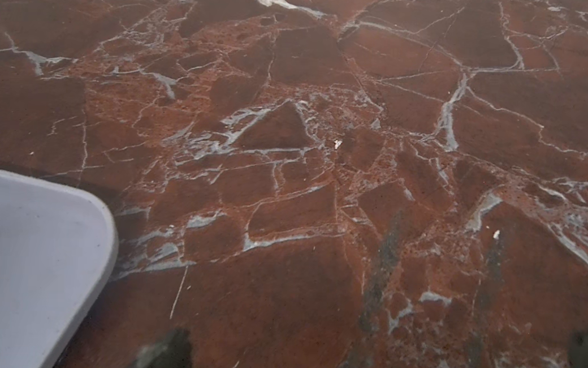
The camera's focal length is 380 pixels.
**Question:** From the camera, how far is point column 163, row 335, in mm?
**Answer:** 182 mm

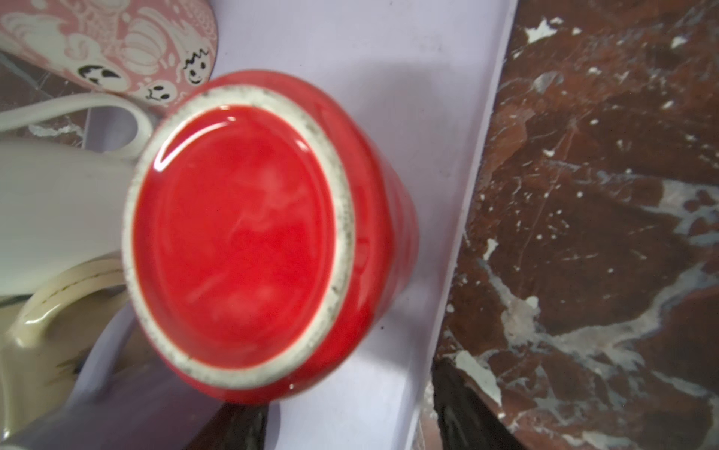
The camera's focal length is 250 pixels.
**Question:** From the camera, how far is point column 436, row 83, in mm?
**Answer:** 131 mm

